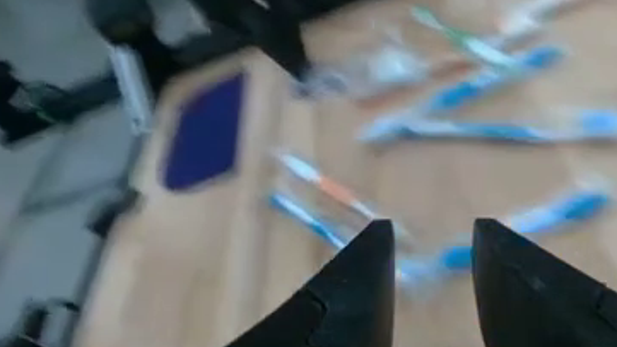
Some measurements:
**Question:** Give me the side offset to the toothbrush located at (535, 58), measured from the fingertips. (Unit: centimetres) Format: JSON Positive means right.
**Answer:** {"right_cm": 12.6}

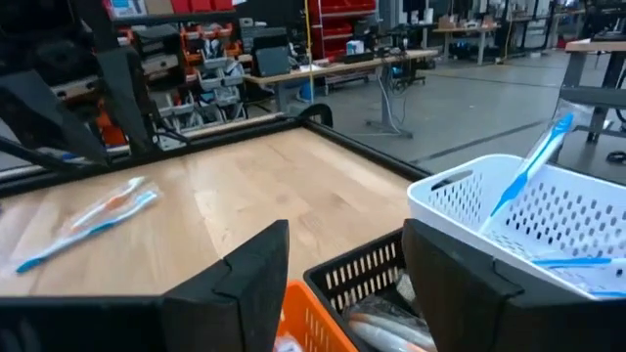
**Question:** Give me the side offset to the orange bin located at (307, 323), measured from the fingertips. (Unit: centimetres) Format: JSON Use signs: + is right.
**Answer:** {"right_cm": -1.6}

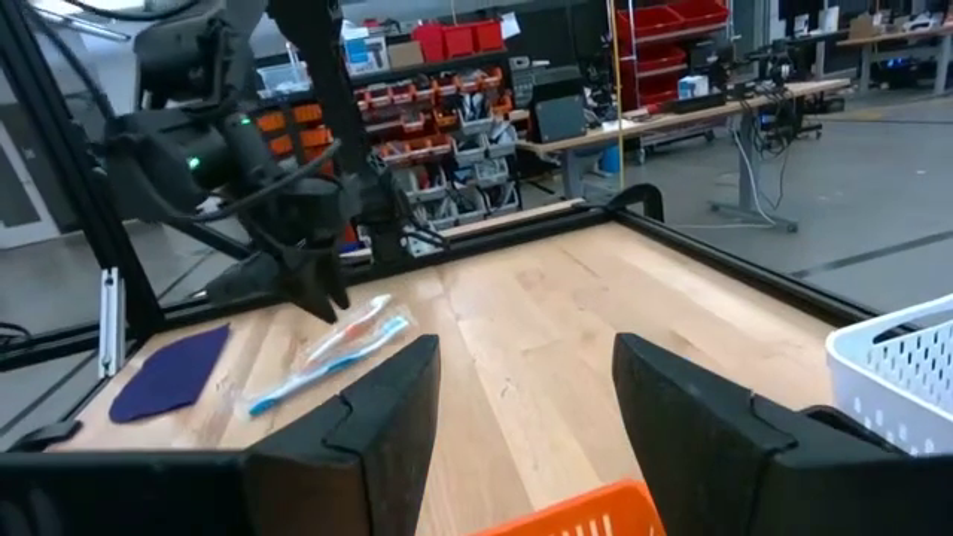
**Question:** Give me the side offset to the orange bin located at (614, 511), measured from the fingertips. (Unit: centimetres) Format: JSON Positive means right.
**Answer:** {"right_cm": 5.3}

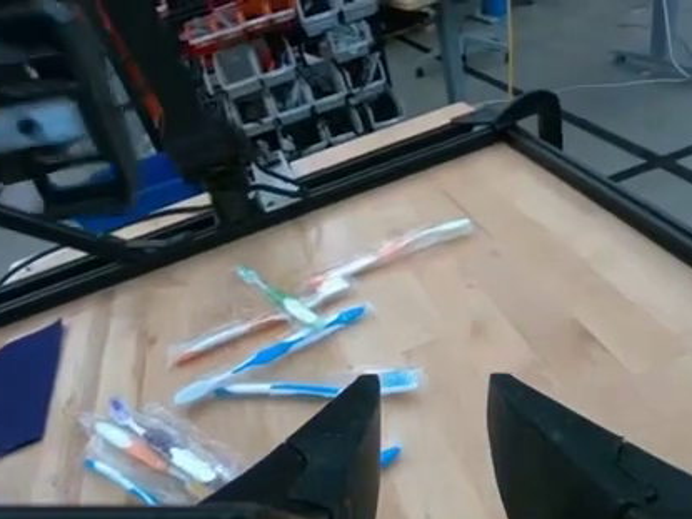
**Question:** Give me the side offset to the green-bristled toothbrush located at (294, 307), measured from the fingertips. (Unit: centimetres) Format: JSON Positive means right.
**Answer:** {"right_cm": -9.5}

